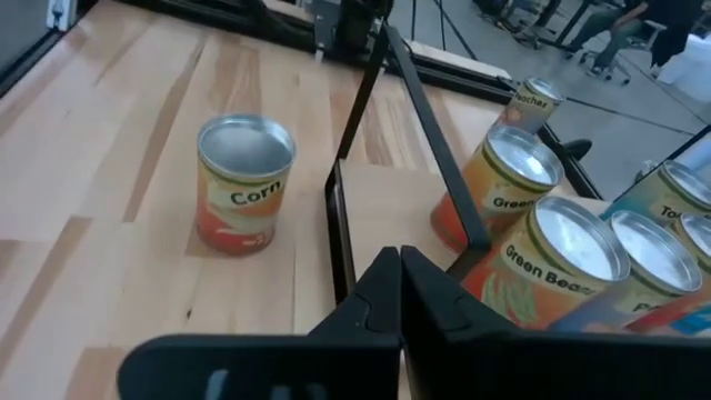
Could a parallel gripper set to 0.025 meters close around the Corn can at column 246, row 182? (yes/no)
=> No
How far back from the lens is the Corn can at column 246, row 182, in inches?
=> 9.6 inches
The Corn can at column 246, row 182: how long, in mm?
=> 114 millimeters
